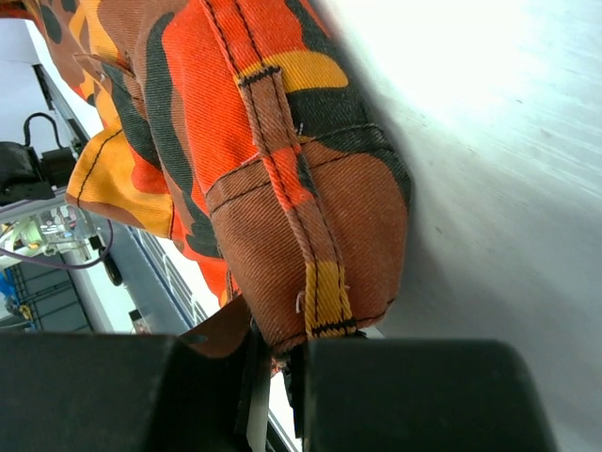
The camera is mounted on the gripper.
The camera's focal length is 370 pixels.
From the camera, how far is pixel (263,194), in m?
Roughly 0.08 meters
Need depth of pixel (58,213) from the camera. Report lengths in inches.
Roughly 38 inches
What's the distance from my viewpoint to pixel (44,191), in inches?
Roughly 22 inches
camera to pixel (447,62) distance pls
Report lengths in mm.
Roughly 77 millimeters
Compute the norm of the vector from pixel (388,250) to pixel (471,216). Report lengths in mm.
Roughly 21 millimeters
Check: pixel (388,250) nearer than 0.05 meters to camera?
No
